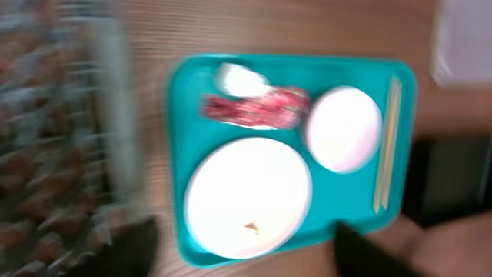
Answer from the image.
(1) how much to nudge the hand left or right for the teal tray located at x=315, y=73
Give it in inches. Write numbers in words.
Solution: right: four inches
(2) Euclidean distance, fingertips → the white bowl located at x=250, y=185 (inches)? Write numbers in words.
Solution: eleven inches
